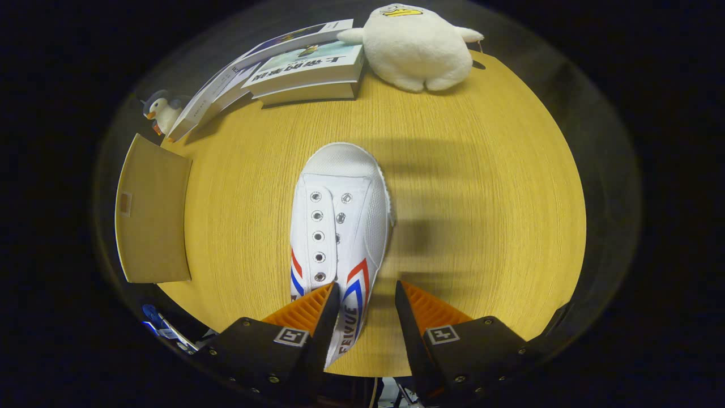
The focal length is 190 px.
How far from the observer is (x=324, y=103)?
0.21 metres

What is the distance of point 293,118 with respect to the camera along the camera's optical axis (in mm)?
213

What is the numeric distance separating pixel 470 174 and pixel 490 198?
0.04 metres

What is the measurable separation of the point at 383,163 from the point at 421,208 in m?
0.07

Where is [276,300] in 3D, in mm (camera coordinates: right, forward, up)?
(-124, 195, -134)

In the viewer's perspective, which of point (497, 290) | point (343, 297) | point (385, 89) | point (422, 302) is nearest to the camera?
point (422, 302)

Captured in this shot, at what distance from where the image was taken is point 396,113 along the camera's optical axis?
0.637ft

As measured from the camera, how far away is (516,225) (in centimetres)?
16.6

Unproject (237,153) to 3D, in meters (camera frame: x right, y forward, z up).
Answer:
(-0.207, 0.223, 0.103)

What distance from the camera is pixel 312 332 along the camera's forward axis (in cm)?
7.7

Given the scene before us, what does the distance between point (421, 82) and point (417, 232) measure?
0.22 metres

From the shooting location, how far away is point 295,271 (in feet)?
0.48

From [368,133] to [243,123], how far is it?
0.23m

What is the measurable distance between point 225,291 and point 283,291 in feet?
0.44

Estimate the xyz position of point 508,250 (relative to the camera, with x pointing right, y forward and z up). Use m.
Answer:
(0.158, 0.165, -0.052)

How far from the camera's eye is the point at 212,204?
22.3 cm

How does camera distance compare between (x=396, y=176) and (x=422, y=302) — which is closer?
(x=422, y=302)

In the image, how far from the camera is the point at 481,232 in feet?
0.56

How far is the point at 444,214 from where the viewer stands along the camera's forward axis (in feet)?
0.59

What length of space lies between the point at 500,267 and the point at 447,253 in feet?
0.25

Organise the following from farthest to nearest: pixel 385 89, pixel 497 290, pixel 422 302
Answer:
1. pixel 385 89
2. pixel 497 290
3. pixel 422 302

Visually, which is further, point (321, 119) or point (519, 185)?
point (321, 119)
